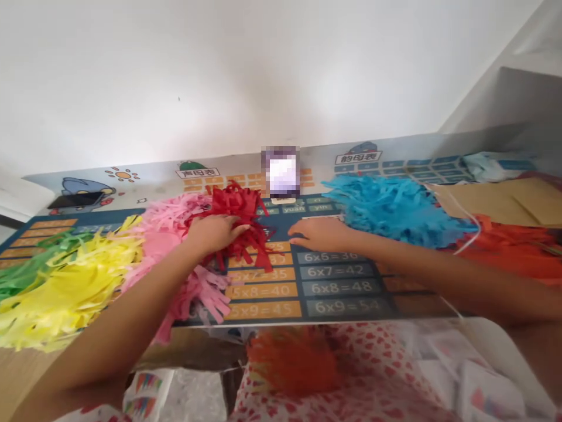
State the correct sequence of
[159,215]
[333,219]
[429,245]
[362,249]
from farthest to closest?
[159,215] → [429,245] → [333,219] → [362,249]

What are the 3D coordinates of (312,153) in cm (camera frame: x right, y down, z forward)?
(8.8, -21.9, 53.4)

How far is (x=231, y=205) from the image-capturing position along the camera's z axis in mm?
479

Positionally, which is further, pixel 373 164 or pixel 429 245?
pixel 373 164

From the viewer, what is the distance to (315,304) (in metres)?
0.33

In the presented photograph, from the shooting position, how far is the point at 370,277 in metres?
0.37

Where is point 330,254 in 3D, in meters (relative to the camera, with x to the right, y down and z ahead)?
(0.104, 0.124, 0.404)

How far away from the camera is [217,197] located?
0.49 metres

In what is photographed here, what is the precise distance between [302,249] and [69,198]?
2.653 feet

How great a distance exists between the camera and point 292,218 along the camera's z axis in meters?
0.47

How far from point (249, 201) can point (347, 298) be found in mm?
359

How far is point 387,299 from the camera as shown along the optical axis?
1.124ft

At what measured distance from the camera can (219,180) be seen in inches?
23.53

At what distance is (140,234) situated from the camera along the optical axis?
1.344 feet

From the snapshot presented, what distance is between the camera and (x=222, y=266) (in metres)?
0.39

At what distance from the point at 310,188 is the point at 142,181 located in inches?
21.19

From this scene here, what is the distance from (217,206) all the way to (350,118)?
434mm

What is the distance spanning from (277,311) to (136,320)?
21.3 centimetres

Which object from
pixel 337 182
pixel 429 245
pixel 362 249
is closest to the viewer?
pixel 362 249

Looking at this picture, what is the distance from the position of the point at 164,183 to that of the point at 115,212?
0.604 ft

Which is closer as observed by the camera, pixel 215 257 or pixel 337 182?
pixel 215 257

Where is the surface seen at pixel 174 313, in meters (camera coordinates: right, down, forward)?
(-0.191, 0.243, 0.317)

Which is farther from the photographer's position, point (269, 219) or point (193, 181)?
point (193, 181)
